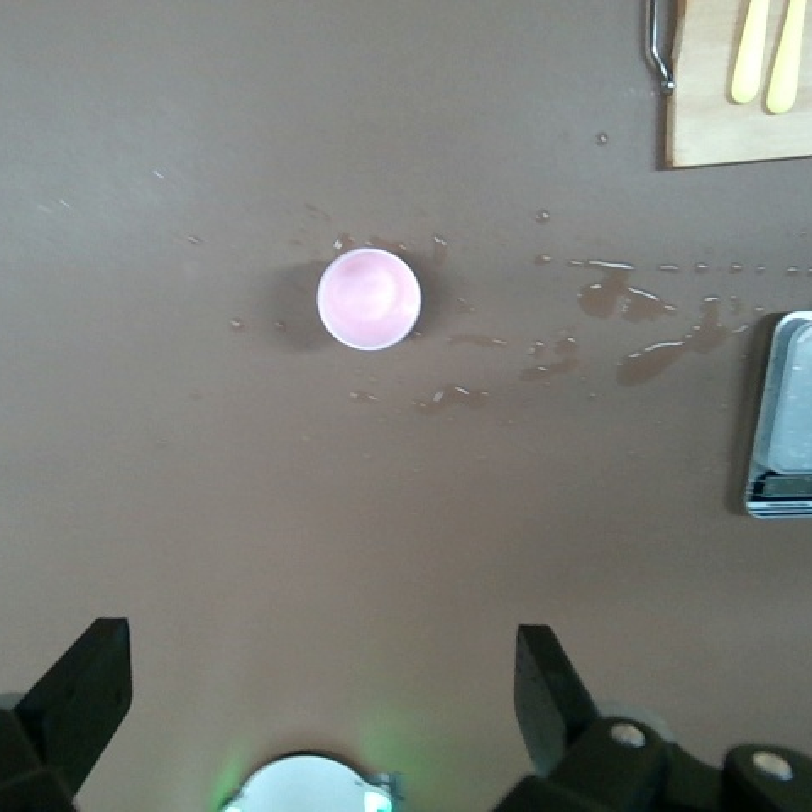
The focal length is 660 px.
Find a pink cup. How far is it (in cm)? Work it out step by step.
Pixel: (369, 291)
Opposite edges: (317, 298), (420, 298)
Size in the image = 420 - 317 = 103 px
Real size ~ 8.1 cm
Distance from the camera = focal length * real size / size in the image = 660 * 8.1 / 103 = 51.9 cm
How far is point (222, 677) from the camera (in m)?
0.682
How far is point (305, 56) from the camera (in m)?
0.522
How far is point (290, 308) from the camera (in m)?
0.578
